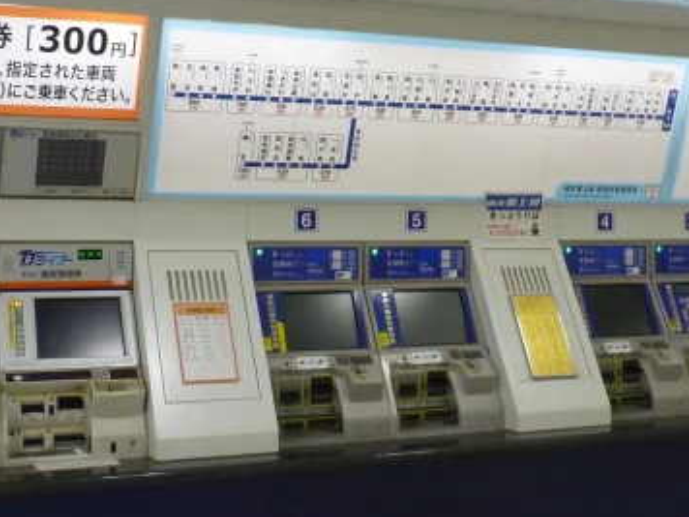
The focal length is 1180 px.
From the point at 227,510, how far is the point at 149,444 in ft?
1.21

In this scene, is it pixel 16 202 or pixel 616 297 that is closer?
pixel 16 202

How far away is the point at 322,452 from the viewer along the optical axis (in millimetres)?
4328

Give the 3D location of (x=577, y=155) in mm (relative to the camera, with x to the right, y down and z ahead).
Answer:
(1057, -464, 5280)

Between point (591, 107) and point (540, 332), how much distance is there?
1059mm

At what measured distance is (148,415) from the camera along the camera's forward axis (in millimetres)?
4269

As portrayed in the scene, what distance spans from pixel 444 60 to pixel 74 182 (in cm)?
159

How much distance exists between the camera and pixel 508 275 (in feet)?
16.7

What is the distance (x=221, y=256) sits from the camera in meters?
4.69

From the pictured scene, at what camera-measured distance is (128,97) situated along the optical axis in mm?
4491

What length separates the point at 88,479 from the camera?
3.90 metres

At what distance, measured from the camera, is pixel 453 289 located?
5.10 metres

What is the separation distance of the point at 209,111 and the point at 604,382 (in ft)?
6.82

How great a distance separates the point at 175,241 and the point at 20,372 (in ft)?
2.56

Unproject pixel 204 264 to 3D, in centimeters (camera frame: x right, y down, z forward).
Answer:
(-54, 2, 464)

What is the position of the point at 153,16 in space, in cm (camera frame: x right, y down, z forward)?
(-71, -90, 438)

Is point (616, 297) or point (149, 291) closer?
point (149, 291)

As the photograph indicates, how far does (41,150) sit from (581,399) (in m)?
2.35

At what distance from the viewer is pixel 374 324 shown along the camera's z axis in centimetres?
484

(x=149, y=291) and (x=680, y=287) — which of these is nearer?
(x=149, y=291)

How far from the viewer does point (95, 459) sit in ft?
13.5
